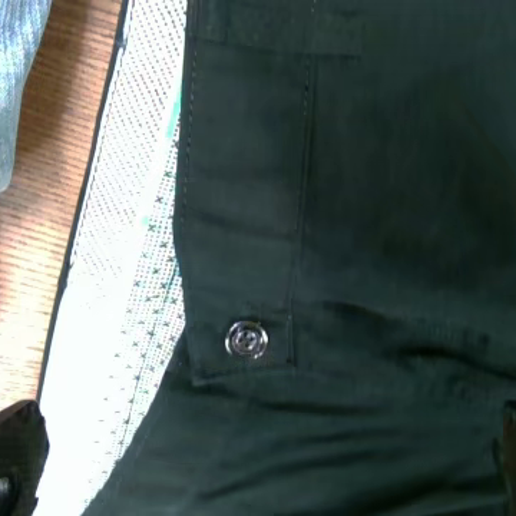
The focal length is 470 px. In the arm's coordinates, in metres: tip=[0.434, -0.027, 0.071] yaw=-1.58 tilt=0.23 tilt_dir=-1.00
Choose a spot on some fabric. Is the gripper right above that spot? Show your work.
Fabric: pixel (453, 208)
Where the gripper would land: (230, 286)
Error right in the picture ≈ 0.085 m
Error up in the picture ≈ 0.025 m
Picture right, in the arm's axes = (cos(yaw), sin(yaw)) = (cos(-1.58), sin(-1.58)) = (-0.009, -1.000)
Picture up, in the arm's axes = (-sin(yaw), cos(yaw)) = (1.000, -0.009)
Move = error right · picture right + error up · picture up = 0.085 · (-0.009, -1.000) + 0.025 · (1.000, -0.009) = (0.024, -0.085) m
Goal = tip + move = (0.434, -0.027) + (0.024, -0.085) = (0.458, -0.112) m
Distance to move = √(0.024² + (-0.085)²) = 0.088 m
Lined up (within 0.02 m)? 0.088 ≥ 0.02, so no
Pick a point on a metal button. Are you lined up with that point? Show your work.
Metal button: pixel (247, 337)
Where the gripper would land: (230, 286)
Error right in the picture ≈ 0.005 m
Error up in the picture ≈ -0.020 m
Picture right, in the arm's axes = (cos(yaw), sin(yaw)) = (cos(-1.58), sin(-1.58)) = (-0.009, -1.000)
Picture up, in the arm's axes = (-sin(yaw), cos(yaw)) = (1.000, -0.009)
Move = error right · picture right + error up · picture up = 0.005 · (-0.009, -1.000) + (-0.020) · (1.000, -0.009) = (-0.020, -0.005) m
Goal = tip + move = (0.434, -0.027) + (-0.020, -0.005) = (0.414, -0.032) m
Distance to move = √((-0.020)² + (-0.005)²) = 0.021 m
Lined up (within 0.02 m)? 0.021 ≥ 0.02, so no
